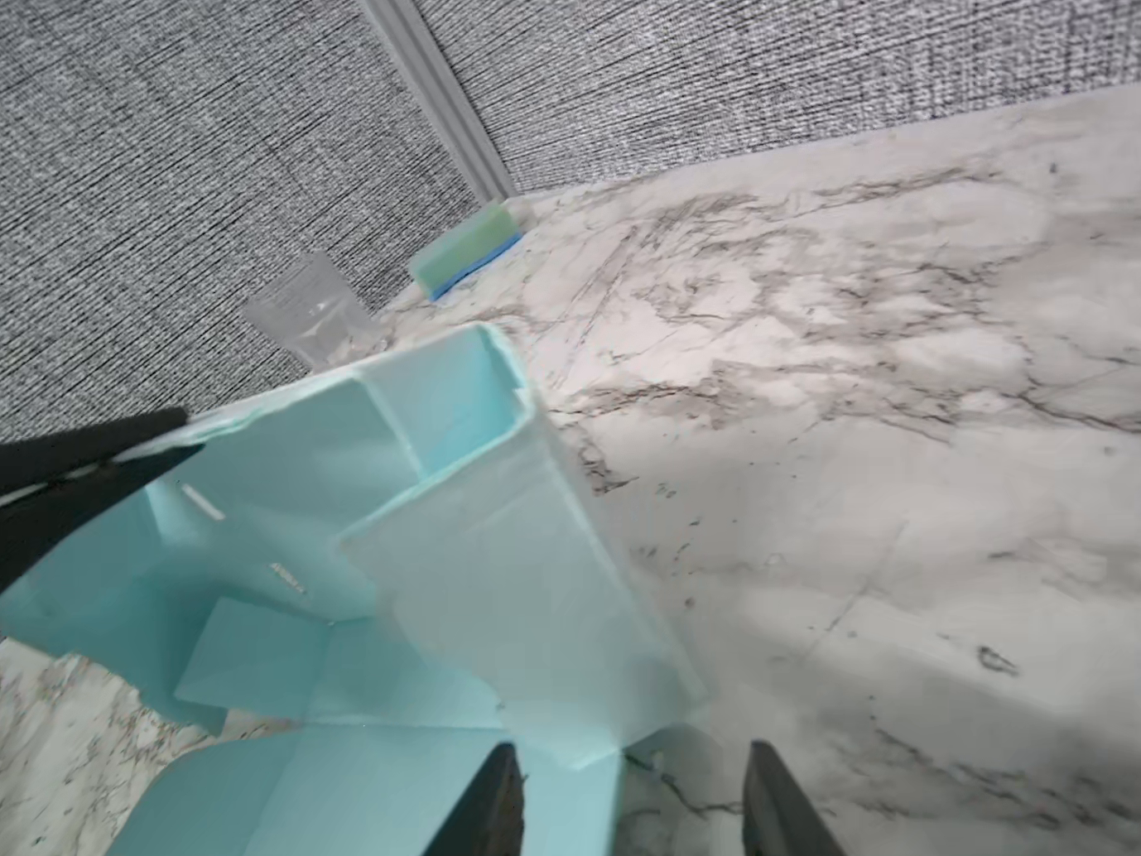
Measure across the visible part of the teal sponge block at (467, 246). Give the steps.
Physical size ≈ 11.0 cm
Edge pixels: (417, 281), (511, 217)
Size in the image = √((511 − 417)² + (281 − 217)²) = 114 px
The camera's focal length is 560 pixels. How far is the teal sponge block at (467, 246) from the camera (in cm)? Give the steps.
Distance from the camera = focal length × physical size ÷ size in the image = 560 × 11.0 ÷ 114 = 54.0 cm
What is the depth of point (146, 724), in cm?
29.2
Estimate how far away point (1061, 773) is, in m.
0.116
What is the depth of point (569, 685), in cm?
13.1
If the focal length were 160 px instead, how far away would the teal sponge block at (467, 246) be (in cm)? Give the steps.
Distance from the camera = focal length × physical size ÷ size in the image = 160 × 11.0 ÷ 114 = 15.4 cm
